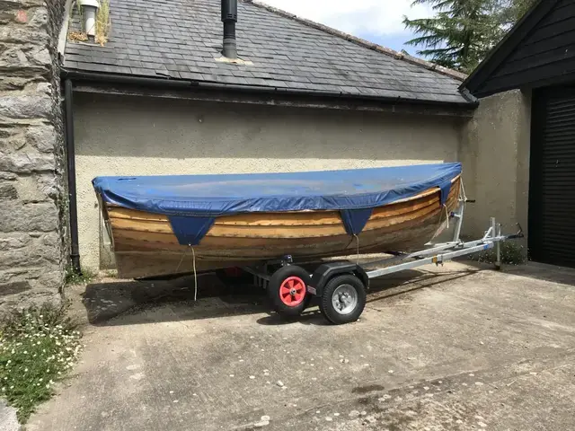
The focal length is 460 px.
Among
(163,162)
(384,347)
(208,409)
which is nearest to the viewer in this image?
(208,409)

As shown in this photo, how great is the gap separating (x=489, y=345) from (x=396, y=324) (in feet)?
3.30

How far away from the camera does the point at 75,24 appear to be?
8570 millimetres

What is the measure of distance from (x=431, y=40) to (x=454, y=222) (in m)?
21.6

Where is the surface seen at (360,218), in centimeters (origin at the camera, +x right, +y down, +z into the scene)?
(87, 4, 551)

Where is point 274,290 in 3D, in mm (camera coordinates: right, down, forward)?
(-141, 810, 5008)

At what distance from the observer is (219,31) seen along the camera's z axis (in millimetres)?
10234

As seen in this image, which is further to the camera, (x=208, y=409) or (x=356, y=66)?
(x=356, y=66)

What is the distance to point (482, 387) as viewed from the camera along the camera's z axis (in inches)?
141

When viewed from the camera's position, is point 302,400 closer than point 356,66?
Yes

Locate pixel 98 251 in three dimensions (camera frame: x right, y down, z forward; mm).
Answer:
(-3032, 583, 7438)

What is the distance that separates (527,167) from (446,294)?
3.63 m

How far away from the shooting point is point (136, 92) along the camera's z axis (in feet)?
23.7

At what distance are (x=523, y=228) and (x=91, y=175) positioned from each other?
25.1 ft

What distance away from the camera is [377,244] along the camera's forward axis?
6168 mm

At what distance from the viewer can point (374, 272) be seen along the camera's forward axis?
5.68m

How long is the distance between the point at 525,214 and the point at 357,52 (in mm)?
5367

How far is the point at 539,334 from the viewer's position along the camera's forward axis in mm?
4770

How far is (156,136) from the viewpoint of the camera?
25.4 ft

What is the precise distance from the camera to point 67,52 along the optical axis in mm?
7395

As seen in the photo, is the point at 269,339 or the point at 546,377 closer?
the point at 546,377

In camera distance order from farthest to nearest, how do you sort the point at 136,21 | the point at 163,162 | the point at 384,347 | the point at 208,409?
1. the point at 136,21
2. the point at 163,162
3. the point at 384,347
4. the point at 208,409

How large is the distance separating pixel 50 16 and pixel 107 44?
9.36ft
